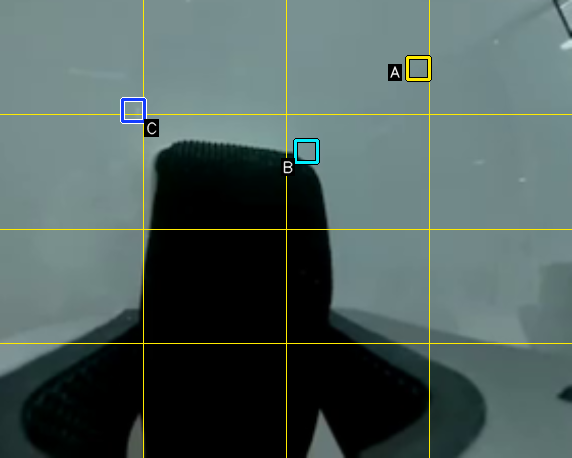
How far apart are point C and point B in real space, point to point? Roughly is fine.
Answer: 7 centimeters
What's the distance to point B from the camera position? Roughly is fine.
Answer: 12 centimeters
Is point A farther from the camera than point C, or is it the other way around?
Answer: point A
